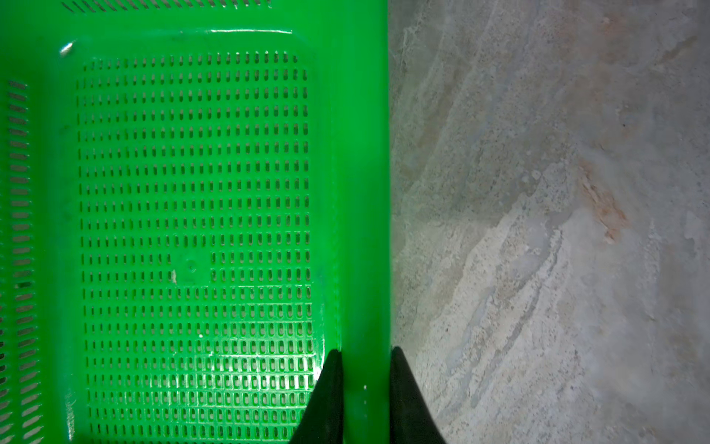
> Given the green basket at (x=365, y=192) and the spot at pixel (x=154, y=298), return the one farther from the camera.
The spot at pixel (x=154, y=298)
